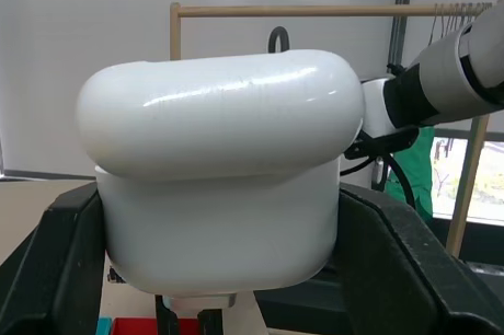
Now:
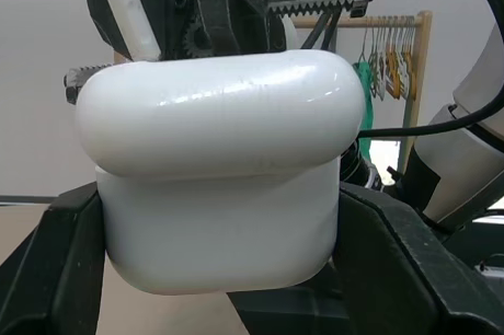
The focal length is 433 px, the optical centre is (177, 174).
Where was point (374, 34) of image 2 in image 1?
[444, 22]
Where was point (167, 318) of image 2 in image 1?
hidden
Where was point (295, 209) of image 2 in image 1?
moved
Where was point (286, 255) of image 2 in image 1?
moved
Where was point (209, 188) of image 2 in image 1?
moved
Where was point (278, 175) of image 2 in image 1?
on the gripper
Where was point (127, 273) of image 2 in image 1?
on the gripper
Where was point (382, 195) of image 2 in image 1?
on the gripper
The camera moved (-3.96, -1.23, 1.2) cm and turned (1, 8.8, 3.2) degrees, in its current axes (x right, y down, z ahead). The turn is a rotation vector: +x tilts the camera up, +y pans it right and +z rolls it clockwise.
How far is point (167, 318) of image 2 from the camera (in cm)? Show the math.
Same point in image 1: hidden, so can't triangulate
Depth: about 40.7 cm
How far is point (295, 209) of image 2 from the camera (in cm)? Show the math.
Same point in image 1: it moved, so can't triangulate
Depth: about 8.5 cm
